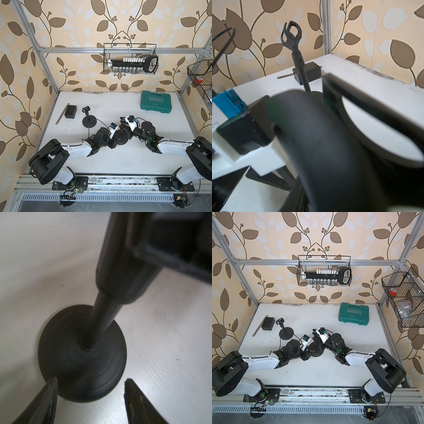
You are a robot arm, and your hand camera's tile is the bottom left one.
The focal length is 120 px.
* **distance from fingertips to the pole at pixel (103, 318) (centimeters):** 5
